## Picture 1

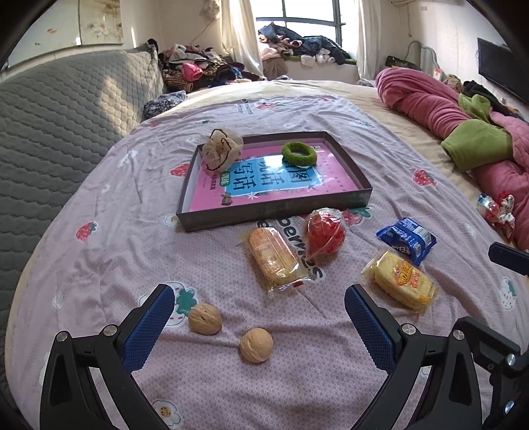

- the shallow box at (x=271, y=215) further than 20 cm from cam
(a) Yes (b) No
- (a)
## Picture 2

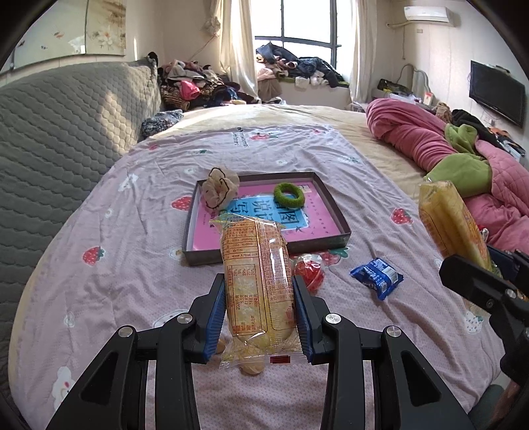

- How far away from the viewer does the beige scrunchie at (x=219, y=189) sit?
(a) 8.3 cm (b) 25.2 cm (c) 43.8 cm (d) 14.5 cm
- (c)
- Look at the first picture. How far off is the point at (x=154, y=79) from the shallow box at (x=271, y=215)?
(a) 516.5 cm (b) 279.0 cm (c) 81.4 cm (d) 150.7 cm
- (d)
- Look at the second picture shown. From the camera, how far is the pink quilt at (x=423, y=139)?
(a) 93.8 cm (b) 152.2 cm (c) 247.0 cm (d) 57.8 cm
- (d)
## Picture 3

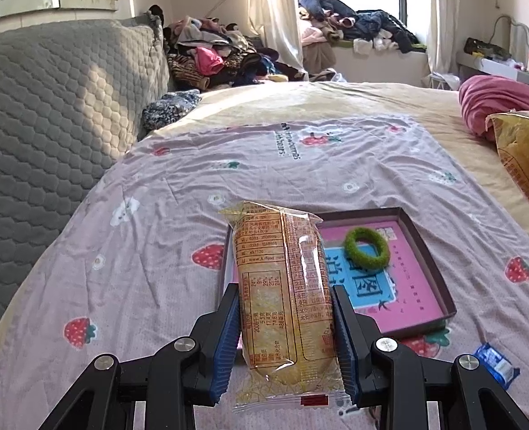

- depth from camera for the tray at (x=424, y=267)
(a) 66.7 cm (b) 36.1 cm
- (b)
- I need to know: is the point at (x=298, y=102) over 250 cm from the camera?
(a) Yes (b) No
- (b)
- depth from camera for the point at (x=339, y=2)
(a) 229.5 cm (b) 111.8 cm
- (a)
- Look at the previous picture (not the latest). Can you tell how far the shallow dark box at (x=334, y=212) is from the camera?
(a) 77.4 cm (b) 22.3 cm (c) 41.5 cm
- (c)
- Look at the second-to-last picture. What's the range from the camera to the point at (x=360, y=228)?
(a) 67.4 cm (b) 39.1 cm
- (b)
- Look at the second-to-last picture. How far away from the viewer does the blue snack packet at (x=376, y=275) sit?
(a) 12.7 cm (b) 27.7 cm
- (b)
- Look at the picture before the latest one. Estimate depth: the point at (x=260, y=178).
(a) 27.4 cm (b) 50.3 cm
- (b)
